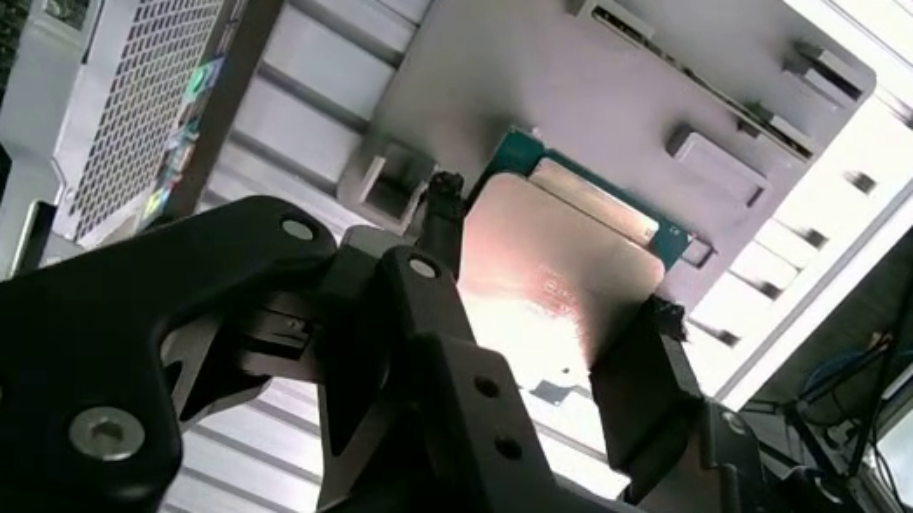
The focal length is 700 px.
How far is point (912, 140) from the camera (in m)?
0.380
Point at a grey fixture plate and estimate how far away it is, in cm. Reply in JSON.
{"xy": [503, 56], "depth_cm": 35.0}
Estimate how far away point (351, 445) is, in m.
0.099
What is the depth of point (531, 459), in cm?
7.9
